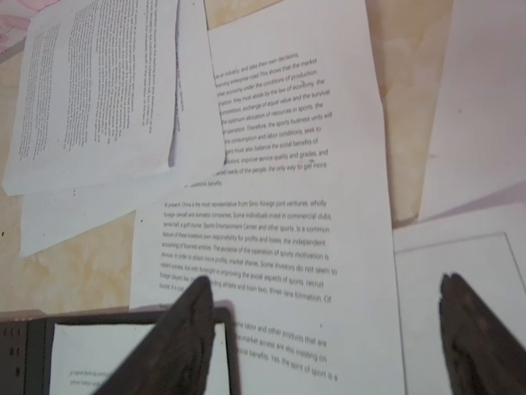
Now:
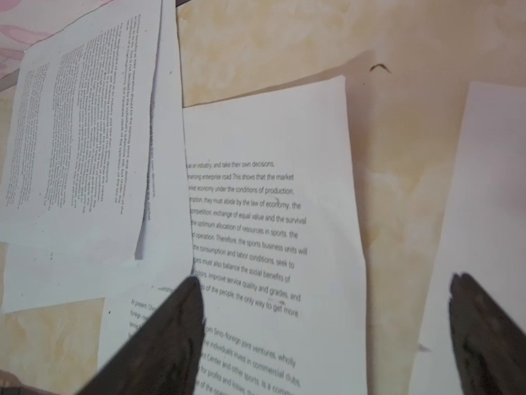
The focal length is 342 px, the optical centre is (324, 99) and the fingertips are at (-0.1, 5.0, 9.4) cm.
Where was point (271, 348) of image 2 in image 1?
[303, 199]
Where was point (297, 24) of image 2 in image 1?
out of view
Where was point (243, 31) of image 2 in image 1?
out of view
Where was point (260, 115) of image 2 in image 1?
[284, 19]
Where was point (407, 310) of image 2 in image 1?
[418, 137]
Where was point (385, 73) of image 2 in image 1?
out of view
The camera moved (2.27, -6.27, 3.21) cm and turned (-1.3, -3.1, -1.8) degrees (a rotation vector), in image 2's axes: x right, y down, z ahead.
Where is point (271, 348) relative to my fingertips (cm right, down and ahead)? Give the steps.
Same point in image 1: (303, 199)
Lens distortion: small
Without the rotation = (303, 199) rotated by (1.3, 3.1, 1.8) degrees = (319, 190)
Disparity in y = 190 - 348 = -158 px
Pixels from centre = 190 - 99 = 91 px
Depth = (focal length * move down - pixels from centre * move ahead) / disparity = (342 * (-6.27) - 91 * 3.21) / (-158) = (-2144.34 - 292.11) / (-158) = -2436.45 / (-158) = 15.4 cm
Right of the camera ~ -2.4 cm
Down from the camera ~ 10.5 cm
From the fingertips = (right, down, depth) - fingertips = (-2.4, 10.5, 15.4) - (-0.1, 5.0, 9.4) = (-2.3, 5.5, 6.0) cm
Between the fingers? no
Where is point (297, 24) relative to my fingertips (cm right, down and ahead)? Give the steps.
Same point in image 1: out of view, so can't triangulate
Estimated depth ~ 18.7 cm
Right of the camera ~ -1.4 cm
Down from the camera ~ -3.8 cm
From the fingertips = (right, down, depth) - fingertips = (-1.4, -3.8, 18.7) - (-0.1, 5.0, 9.4) = (-1.3, -8.8, 9.3) cm
Between the fingers? no
